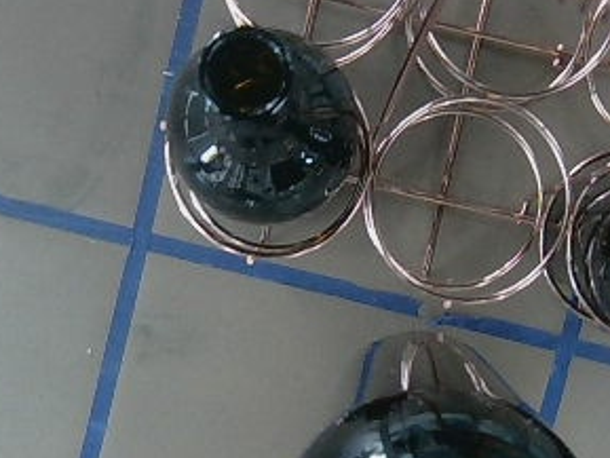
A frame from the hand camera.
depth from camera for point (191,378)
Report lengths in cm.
53.2
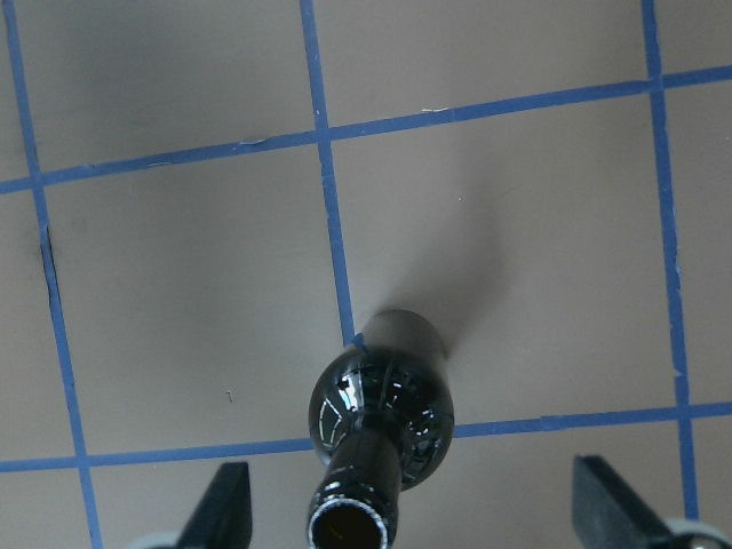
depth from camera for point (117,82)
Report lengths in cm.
41.6
